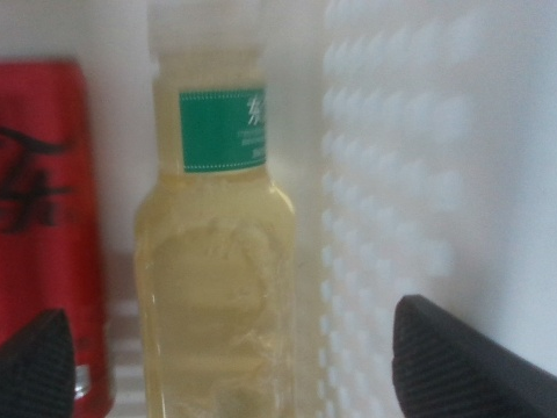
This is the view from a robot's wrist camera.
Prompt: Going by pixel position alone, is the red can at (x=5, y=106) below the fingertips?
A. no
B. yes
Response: A

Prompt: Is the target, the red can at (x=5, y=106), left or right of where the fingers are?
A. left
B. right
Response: A

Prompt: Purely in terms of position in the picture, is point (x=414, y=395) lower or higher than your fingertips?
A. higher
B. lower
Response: B

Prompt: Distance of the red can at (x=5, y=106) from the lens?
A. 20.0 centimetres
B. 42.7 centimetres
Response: A

